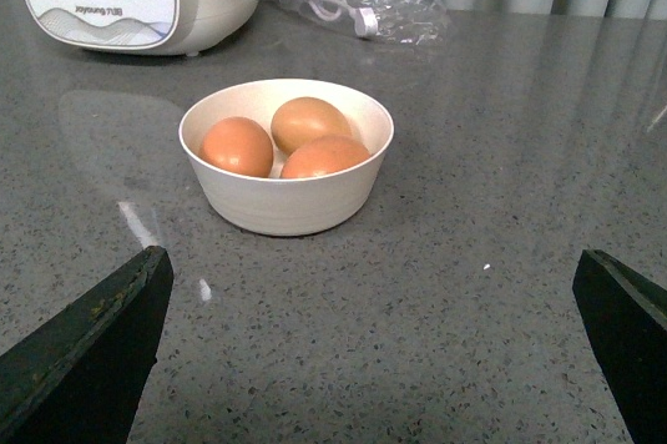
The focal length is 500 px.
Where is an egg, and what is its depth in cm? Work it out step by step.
Position in the image: (237, 146)
Opposite edges: (204, 133), (273, 156)
Apparent size = √((273 - 204)² + (156 - 133)²) = 73 px
Real size ≈ 4.1 cm
Distance from the camera = focal length · real size / apparent size = 500 · 4.1 / 73 = 28.1 cm
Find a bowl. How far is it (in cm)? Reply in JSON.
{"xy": [284, 183], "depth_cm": 23.3}
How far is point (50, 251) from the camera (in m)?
0.257
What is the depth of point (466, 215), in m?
0.289
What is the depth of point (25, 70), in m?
0.472
